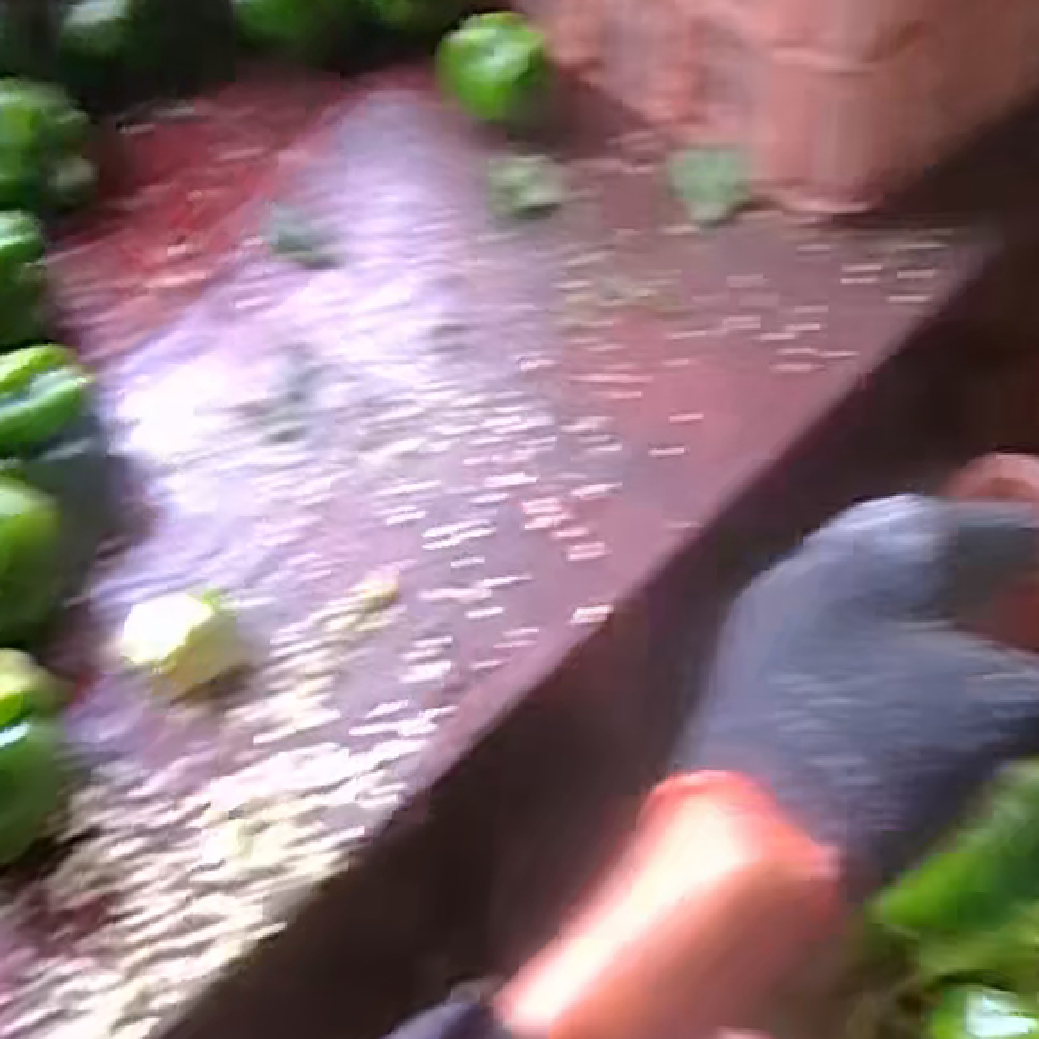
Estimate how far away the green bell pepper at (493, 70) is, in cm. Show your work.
Opposite edges: (504, 10), (504, 129)
Actual span: about 7.0 cm
Span in pixels = 129 - 10 = 119 px
Focal length: about 1290 px
Depth = focal length * actual span / span in pixels = 1290 * 7.0 / 119 = 75.9 cm
